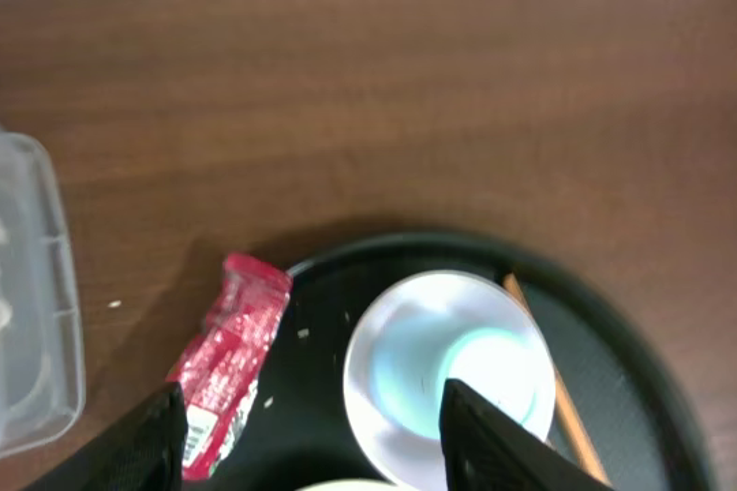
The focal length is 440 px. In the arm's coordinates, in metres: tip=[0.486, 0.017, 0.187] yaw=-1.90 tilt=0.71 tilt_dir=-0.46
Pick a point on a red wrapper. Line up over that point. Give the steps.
Red wrapper: at (216, 368)
Going straight down, the gripper lands at: (280, 373)
Gap right in the picture: about -0.037 m
Gap up in the picture: about 0.003 m
Picture right, in the arm's axes = (cos(yaw), sin(yaw)) = (cos(-1.90), sin(-1.90)) = (-0.323, -0.946)
Picture up, in the arm's axes = (-sin(yaw), cos(yaw)) = (0.946, -0.323)
Move = gap right * picture right + gap up * picture up = -0.037 * (-0.323, -0.946) + 0.003 * (0.946, -0.323) = (0.015, 0.034) m
New position = tip + move = (0.486, 0.017) + (0.015, 0.034) = (0.501, 0.051) m
Distance to move = sqrt(0.015^2 + 0.034^2) = 0.037 m
Lined up already (within 0.02 m)? 0.037 >= 0.02, so no
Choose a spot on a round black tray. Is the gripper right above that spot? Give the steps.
Round black tray: at (295, 452)
Going straight down, the gripper lands at: (280, 373)
Gap right in the picture: about 0.011 m
Gap up in the picture: about -0.047 m
Picture right, in the arm's axes = (cos(yaw), sin(yaw)) = (cos(-1.90), sin(-1.90)) = (-0.323, -0.946)
Picture up, in the arm's axes = (-sin(yaw), cos(yaw)) = (0.946, -0.323)
Move = gap right * picture right + gap up * picture up = 0.011 * (-0.323, -0.946) + (-0.047) * (0.946, -0.323) = (-0.048, 0.005) m
New position = tip + move = (0.486, 0.017) + (-0.048, 0.005) = (0.438, 0.022) m
Distance to move = sqrt((-0.048)^2 + 0.005^2) = 0.048 m
Lined up (within 0.02 m)? 0.048 >= 0.02, so no
